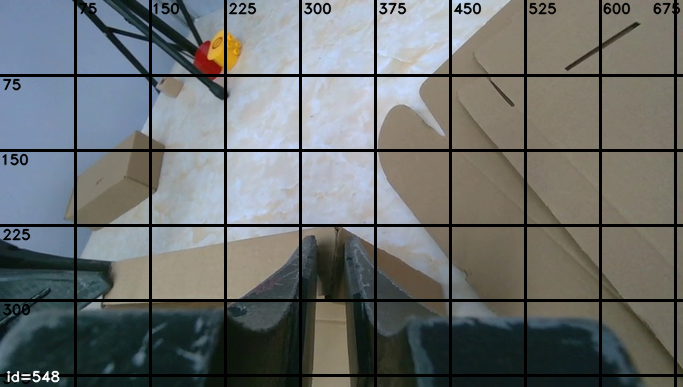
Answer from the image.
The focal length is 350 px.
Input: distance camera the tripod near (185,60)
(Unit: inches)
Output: around 19.8 inches
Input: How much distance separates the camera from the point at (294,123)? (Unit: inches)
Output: around 16.3 inches
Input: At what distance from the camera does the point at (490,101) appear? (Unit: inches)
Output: around 10.6 inches
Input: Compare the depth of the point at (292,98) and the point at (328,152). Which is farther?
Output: the point at (292,98)
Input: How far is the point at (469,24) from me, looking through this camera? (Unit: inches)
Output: around 12.8 inches
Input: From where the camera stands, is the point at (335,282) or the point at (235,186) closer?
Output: the point at (335,282)
